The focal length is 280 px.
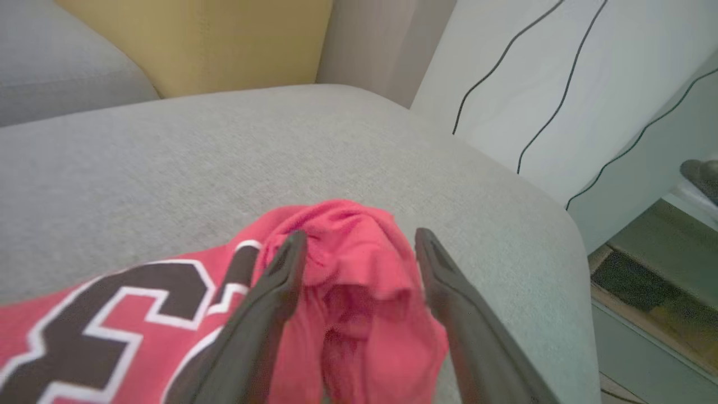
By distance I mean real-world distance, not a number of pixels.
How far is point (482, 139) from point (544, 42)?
25.9 centimetres

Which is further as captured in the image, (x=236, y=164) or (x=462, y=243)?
(x=462, y=243)

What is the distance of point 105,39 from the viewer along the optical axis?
0.458 m

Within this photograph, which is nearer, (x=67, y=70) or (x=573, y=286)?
(x=573, y=286)

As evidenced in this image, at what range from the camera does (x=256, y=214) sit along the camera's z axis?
0.194 m

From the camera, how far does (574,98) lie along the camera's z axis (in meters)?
0.628

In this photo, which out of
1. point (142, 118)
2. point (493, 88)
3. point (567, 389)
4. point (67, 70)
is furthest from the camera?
point (493, 88)

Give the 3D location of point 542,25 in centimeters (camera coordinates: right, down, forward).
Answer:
(41.8, -43.1, 60.2)

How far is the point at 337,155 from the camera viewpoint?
301 mm

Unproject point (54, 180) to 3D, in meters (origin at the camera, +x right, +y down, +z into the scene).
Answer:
(-0.193, -0.021, 0.163)

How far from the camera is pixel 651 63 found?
1.684 feet

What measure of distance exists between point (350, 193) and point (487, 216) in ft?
0.561

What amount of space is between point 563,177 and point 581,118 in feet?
0.481

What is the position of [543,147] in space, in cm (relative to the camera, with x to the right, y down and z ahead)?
(48.3, -17.6, 70.7)

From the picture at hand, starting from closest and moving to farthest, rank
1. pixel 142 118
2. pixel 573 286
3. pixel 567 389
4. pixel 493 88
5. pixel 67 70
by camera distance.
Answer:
pixel 567 389 < pixel 142 118 < pixel 573 286 < pixel 67 70 < pixel 493 88

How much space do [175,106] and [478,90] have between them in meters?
0.716

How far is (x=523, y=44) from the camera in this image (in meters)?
0.637

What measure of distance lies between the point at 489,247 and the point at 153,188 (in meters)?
0.288

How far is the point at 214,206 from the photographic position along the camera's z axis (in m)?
0.187

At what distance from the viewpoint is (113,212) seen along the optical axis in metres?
0.159

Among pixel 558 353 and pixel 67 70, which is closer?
pixel 558 353

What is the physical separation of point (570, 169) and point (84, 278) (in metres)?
0.875

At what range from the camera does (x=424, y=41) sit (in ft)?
2.103
